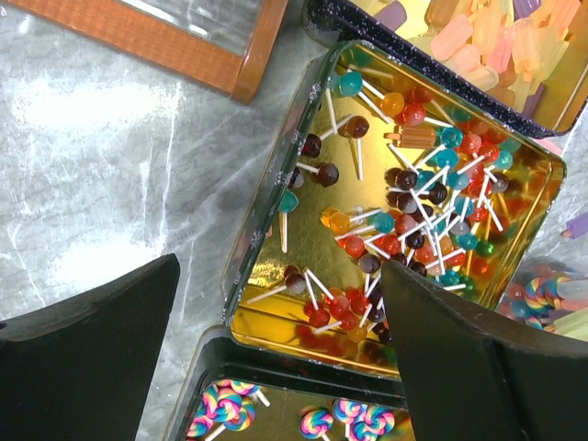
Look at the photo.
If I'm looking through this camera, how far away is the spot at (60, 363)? 75 mm
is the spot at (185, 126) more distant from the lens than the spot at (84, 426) yes
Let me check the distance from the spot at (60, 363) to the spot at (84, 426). 22 mm
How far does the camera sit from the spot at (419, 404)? 104 mm
